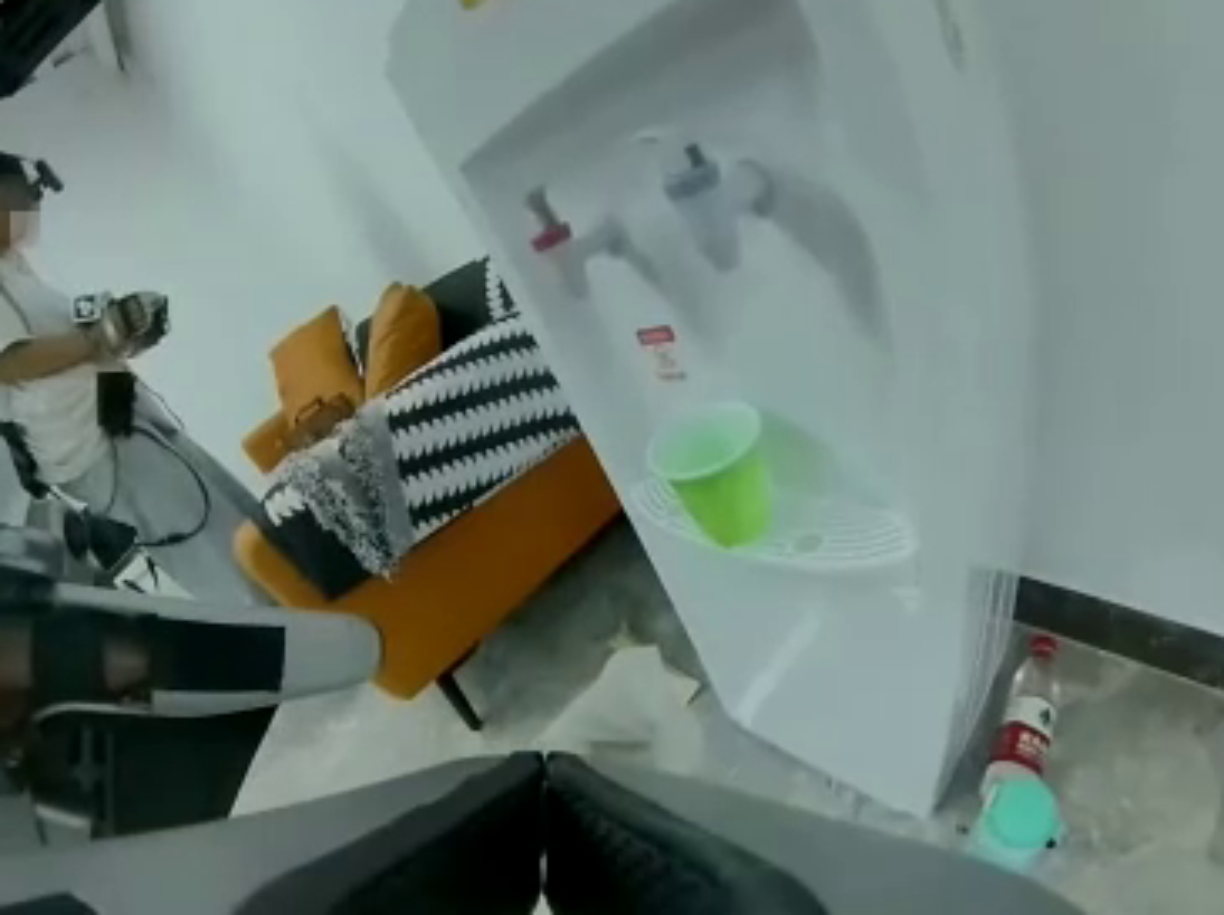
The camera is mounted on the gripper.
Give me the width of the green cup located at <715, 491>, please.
5.5 cm.

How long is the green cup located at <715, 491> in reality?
9.0 cm.

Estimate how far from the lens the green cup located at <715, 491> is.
28.9 cm.

